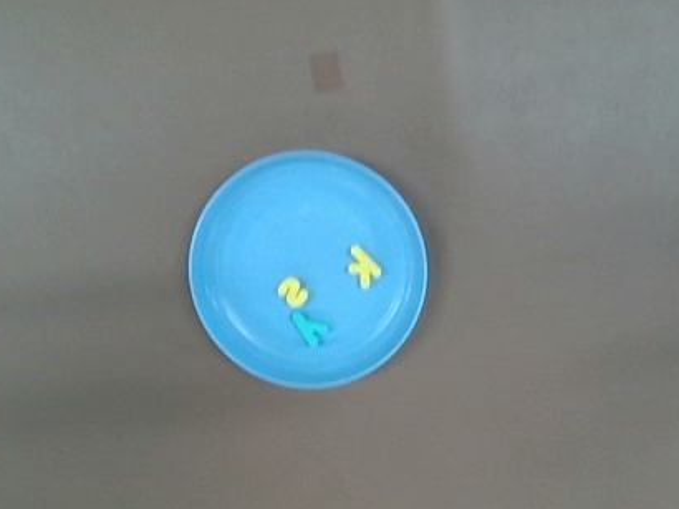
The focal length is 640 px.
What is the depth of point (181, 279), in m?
0.557
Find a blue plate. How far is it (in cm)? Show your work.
Location: (308, 261)
Opposite edges: (189, 269), (426, 269)
Span in pixels = 426 - 189 = 237 px
True span ~ 19.7 cm
Distance = focal length * true span / span in pixels = 640 * 19.7 / 237 = 53.2 cm
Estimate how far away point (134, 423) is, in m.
0.586
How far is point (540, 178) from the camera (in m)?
0.541
